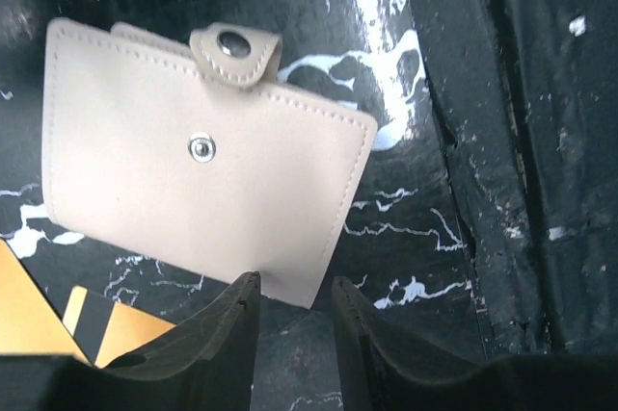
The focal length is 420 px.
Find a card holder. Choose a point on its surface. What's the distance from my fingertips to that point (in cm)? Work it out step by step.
Where the fingertips would meet: pixel (293, 284), depth ≈ 14.9 cm
Card holder: pixel (203, 159), depth ≈ 13.8 cm
Forward = object depth - fingertip depth = 13.8 - 14.9 = -1.1 cm
Right of the fingertips ≈ -2.9 cm
Down from the fingertips ≈ -4.3 cm
Total distance = √(forward² + right² + down²) = √((-1.1)² + (-2.9)² + (-4.3)²) = 5.3 cm
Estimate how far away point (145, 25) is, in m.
0.153
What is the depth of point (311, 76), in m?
0.155
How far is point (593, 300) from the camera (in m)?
0.175
